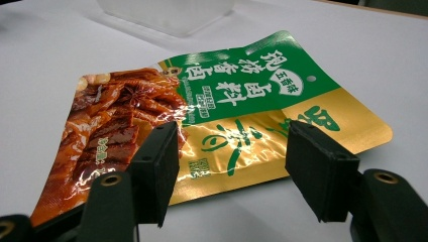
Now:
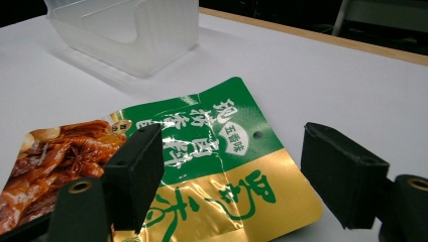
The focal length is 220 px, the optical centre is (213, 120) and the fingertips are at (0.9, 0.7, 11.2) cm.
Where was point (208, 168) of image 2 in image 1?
[264, 106]
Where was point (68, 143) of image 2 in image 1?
[121, 84]
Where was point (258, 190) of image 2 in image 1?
[320, 121]
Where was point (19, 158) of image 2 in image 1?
[77, 96]
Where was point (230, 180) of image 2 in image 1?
[289, 115]
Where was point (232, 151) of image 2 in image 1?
[286, 92]
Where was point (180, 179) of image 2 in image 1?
[238, 114]
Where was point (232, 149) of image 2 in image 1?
[286, 91]
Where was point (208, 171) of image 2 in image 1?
[265, 108]
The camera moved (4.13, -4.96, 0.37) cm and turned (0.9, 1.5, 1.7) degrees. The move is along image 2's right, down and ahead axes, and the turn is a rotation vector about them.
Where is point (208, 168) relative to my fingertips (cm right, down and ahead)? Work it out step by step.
In image 1: (264, 106)
Lens distortion: small
Corrected for the turn = (264, 106) rotated by (-0.9, -1.5, -1.7) degrees = (258, 108)
Shift in y = 108 - 168 = -60 px
Pixels from centre = 108 - 120 = -12 px
Depth = (focal length * move down - pixels from centre * move ahead) / shift = (220 * (-4.96) - (-12) * 0.37) / (-60) = (-1091.2 - (-4.44)) / (-60) = -1086.76 / (-60) = 18.1 cm
Right of the camera = (x - centre x) * depth / focal length = (208 - 213) * 18.1 / 220 = -0.4 cm
Down from the camera = (y - centre y) * depth / focal length = (168 - 120) * 18.1 / 220 = 3.9 cm
From the fingertips = (right, down, depth) - fingertips = (-0.4, 3.9, 18.1) - (0.9, 0.7, 11.2) = (-1.3, 3.2, 6.9) cm
Between the fingers? no
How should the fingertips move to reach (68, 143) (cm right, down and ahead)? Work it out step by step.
In image 1: (121, 84)
Lens distortion: small
Corrected for the turn = (121, 84) rotated by (-0.9, -1.5, -1.7) degrees = (113, 90)
Shift in y = 90 - 143 = -53 px
Pixels from centre = 90 - 120 = -30 px
Depth = (focal length * move down - pixels from centre * move ahead) / shift = (220 * (-4.96) - (-30) * 0.37) / (-53) = (-1091.2 - (-11.1)) / (-53) = -1080.1 / (-53) = 20.4 cm
Right of the camera ~ -13.6 cm
Down from the camera ~ 2.2 cm
From the fingertips = (right, down, depth) - fingertips = (-13.6, 2.2, 20.4) - (0.9, 0.7, 11.2) = (-14.5, 1.5, 9.2) cm
Between the fingers? no
